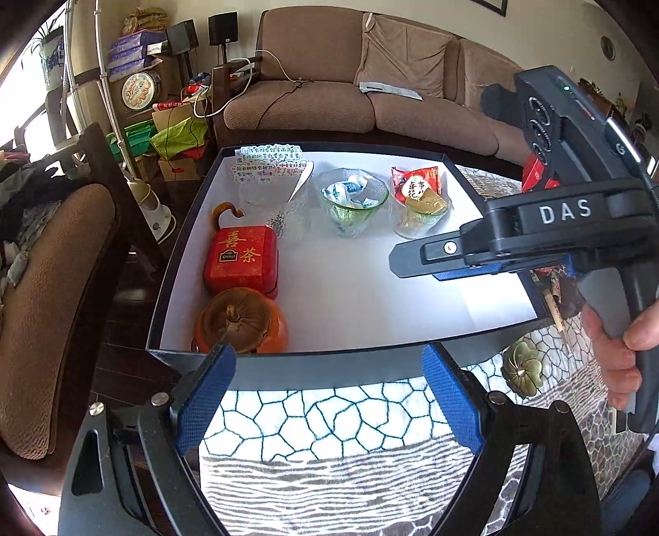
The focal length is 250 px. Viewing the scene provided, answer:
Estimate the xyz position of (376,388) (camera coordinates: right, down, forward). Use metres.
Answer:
(0.049, 0.115, 0.240)

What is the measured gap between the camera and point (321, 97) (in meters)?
0.835

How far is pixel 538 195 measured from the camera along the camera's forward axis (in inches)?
2.28

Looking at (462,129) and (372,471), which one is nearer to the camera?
(372,471)

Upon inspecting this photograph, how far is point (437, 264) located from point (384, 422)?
186mm

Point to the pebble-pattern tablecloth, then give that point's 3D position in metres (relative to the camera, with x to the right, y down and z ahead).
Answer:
(330, 421), at (0.001, 0.140, 0.218)

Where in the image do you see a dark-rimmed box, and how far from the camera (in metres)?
(330,365), 0.164 metres

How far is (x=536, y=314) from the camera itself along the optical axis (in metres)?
0.181

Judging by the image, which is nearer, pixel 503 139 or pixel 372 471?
pixel 372 471

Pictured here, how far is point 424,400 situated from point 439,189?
10.93 inches

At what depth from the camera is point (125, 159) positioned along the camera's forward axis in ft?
2.434

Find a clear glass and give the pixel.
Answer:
[284, 210]

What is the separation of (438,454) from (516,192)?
0.651 metres

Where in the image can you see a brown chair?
(50, 289)

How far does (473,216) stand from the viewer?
0.278 meters

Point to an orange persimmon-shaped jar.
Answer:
(241, 326)

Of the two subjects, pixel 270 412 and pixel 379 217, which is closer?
pixel 270 412

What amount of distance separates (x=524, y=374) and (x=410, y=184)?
1.008ft

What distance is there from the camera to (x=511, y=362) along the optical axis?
25.6cm

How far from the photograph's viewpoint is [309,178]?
34.1 cm

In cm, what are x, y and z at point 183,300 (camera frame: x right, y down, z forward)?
(-12.5, 2.0, 19.2)

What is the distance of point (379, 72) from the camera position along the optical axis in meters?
1.002

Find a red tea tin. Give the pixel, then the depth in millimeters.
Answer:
(241, 264), 244 millimeters
